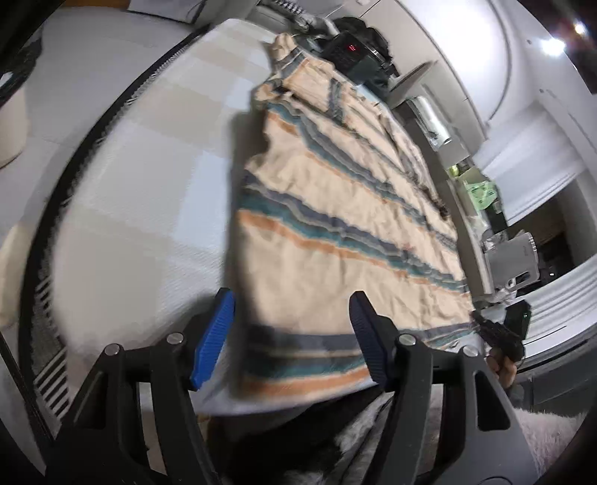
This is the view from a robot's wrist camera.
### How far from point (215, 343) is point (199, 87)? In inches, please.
9.6 in.

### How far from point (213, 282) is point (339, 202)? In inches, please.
6.4 in.

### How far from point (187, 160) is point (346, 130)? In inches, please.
11.1 in.

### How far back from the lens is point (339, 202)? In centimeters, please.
24.4 cm.

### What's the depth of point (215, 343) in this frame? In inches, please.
3.3 in.

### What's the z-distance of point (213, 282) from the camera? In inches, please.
5.3 in.

